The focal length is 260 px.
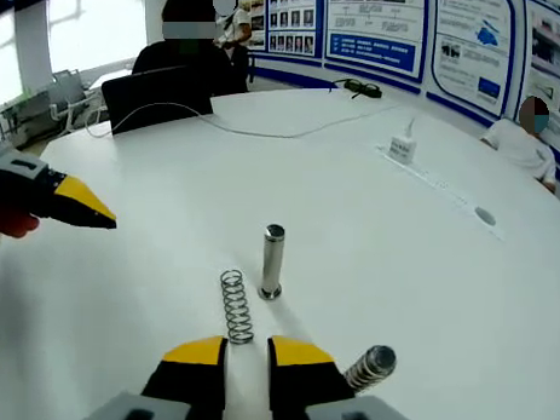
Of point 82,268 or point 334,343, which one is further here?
point 82,268

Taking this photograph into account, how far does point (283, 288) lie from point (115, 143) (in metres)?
0.416

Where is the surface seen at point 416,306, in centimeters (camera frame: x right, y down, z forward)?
(11.0, 7.4, 16.9)

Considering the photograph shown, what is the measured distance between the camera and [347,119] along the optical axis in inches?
21.47

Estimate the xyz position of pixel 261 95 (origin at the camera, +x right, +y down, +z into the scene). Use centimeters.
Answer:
(-4.7, -34.2, 70.3)

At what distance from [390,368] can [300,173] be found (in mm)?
261

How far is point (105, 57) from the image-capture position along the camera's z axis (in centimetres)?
295.9

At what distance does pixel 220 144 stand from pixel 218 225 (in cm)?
19.5

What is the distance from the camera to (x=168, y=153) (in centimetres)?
35.4

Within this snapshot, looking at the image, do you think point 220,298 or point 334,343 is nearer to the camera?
point 334,343

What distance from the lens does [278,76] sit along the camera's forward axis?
3.339 metres

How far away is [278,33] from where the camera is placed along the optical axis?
2930 mm

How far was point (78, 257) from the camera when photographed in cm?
17.6

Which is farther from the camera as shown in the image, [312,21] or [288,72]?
[288,72]

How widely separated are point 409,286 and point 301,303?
9.4 cm

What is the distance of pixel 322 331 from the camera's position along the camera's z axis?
0.153m

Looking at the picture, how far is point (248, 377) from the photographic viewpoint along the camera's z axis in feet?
0.406
